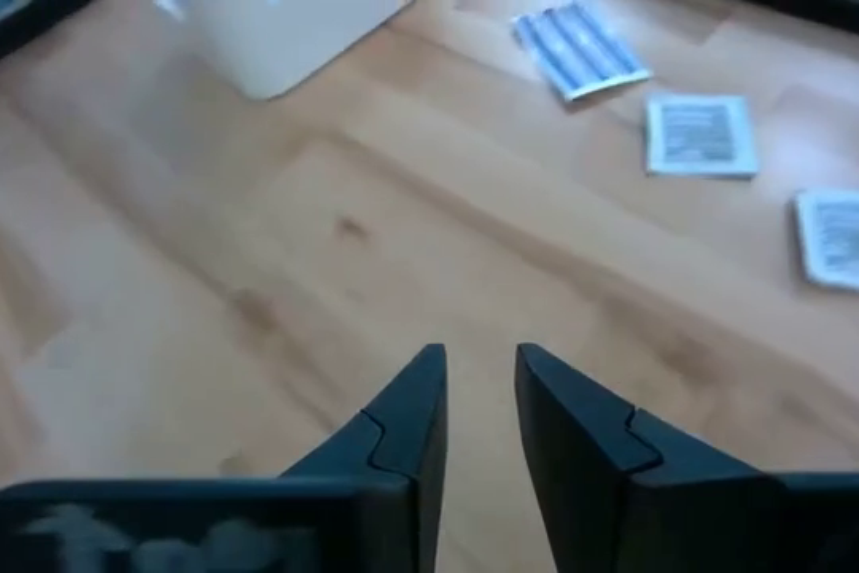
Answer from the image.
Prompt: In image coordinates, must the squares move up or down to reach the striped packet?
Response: up

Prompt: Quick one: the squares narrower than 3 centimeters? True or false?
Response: false

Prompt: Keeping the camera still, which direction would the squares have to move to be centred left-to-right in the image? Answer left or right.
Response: left

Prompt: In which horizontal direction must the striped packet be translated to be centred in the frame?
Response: left

